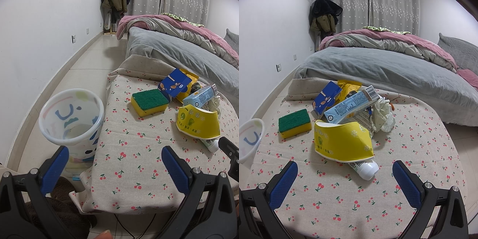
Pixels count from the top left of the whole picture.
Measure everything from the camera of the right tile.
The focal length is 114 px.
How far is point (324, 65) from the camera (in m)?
0.327
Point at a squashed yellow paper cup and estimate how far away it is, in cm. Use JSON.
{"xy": [341, 141], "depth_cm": 18.2}
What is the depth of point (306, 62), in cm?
32.5
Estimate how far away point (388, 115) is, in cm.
23.8
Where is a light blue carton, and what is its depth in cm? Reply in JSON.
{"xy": [350, 107], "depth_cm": 21.7}
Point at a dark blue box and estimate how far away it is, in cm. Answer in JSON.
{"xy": [326, 99], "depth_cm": 29.5}
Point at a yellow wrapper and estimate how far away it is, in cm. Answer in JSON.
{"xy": [347, 88], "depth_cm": 29.6}
